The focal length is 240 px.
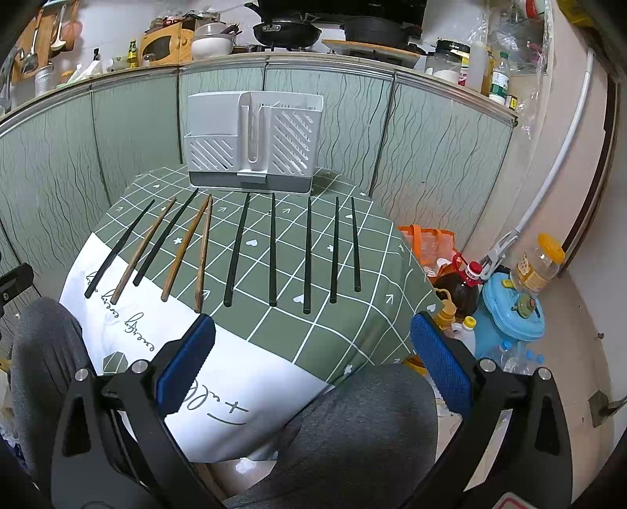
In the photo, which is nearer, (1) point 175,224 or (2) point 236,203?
(1) point 175,224

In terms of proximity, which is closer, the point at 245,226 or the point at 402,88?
the point at 245,226

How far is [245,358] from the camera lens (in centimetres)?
19.8

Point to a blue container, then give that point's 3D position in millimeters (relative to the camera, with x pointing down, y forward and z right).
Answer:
(509,309), at (175, 518, 586)

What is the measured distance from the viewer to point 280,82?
0.70m

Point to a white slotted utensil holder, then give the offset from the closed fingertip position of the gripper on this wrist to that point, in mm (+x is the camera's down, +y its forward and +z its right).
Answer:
(252, 143), offset (-220, 246, -101)

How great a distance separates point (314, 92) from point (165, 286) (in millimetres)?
758

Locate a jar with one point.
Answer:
(538,262)

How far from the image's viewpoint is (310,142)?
373 millimetres

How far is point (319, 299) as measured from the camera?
0.26 meters

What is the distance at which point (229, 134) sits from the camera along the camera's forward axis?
370 mm

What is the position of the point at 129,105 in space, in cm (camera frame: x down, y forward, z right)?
(-55.6, 59.4, -69.7)

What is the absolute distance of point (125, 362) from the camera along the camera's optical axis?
16.4 cm

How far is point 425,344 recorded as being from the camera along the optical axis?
0.309ft

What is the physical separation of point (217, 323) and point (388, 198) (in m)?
0.76

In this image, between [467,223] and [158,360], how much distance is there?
977mm

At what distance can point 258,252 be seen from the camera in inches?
12.19

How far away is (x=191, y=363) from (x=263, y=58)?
940mm

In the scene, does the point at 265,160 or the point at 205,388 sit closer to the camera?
the point at 205,388

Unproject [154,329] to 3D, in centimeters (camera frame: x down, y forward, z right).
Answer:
(8.0, 19.8, -15.9)
